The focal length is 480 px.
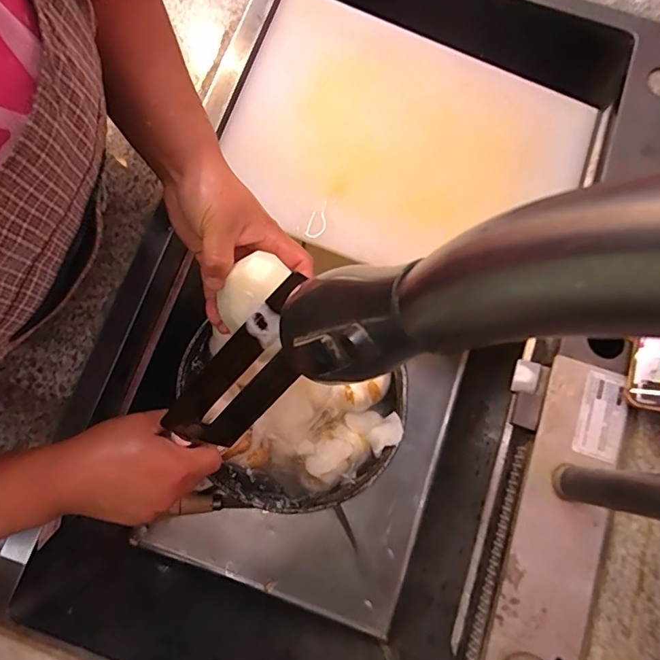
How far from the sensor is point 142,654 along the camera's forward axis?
15.21 inches

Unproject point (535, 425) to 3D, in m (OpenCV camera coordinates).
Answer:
(0.173, 0.081, 0.416)

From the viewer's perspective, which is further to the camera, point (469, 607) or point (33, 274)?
point (469, 607)

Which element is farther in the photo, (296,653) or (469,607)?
(296,653)

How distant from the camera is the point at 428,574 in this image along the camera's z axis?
21.75 inches

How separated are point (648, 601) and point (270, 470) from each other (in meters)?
0.334

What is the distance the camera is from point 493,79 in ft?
1.764

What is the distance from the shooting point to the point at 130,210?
1.450ft

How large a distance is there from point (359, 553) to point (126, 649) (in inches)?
11.80

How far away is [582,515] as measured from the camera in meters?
0.401

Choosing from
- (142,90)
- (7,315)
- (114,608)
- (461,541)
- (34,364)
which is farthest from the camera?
(461,541)

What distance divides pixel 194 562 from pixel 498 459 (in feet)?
1.255

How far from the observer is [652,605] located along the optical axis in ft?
1.247

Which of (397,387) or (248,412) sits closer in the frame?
(248,412)

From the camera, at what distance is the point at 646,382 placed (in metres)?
0.413

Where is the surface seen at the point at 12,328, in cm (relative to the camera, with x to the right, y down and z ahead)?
(-18.1, -0.1, 26.5)

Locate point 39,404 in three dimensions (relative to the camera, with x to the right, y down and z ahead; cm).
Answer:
(-25.0, 6.4, 40.0)

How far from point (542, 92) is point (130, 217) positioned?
461mm

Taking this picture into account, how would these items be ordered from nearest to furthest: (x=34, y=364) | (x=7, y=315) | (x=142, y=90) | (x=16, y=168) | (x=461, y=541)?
(x=16, y=168) → (x=7, y=315) → (x=142, y=90) → (x=34, y=364) → (x=461, y=541)

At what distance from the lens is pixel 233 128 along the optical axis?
47.3 centimetres

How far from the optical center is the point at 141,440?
1.138ft

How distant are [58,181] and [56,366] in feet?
0.716

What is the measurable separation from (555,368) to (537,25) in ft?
1.228
